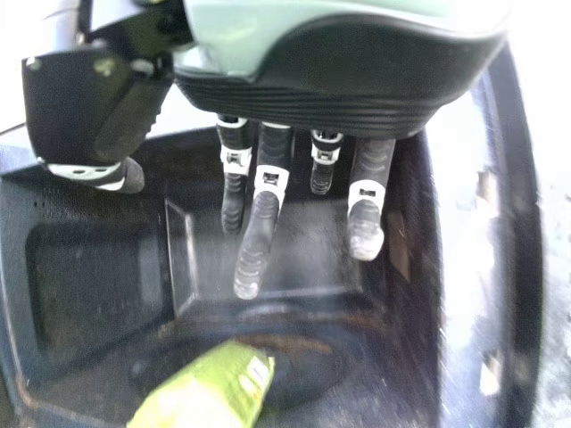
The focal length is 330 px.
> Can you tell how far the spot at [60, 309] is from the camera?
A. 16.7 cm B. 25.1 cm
B. 25.1 cm
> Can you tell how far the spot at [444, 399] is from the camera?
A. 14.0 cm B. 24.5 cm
A. 14.0 cm
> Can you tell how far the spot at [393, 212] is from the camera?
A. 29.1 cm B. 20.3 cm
A. 29.1 cm
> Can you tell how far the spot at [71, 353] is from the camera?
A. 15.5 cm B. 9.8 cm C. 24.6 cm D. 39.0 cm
C. 24.6 cm
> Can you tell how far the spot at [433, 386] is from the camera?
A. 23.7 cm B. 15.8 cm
B. 15.8 cm
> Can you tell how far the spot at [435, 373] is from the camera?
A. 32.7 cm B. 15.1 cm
B. 15.1 cm
